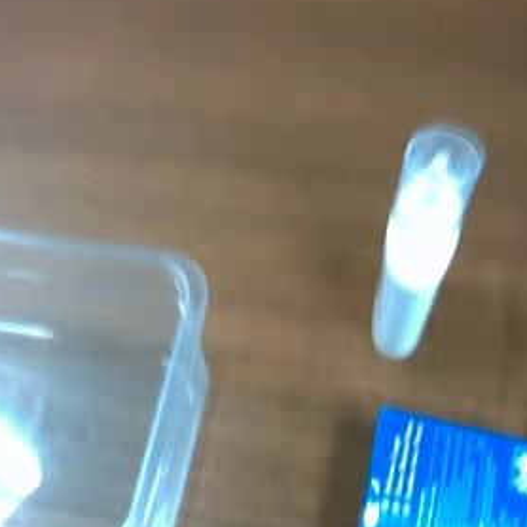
Toward the container located at (19, 391), the bottle located at (444, 152) must move in the image in this vertical direction: down.
direction to move the container located at (19, 391) to reach the bottle located at (444, 152), left or right: right
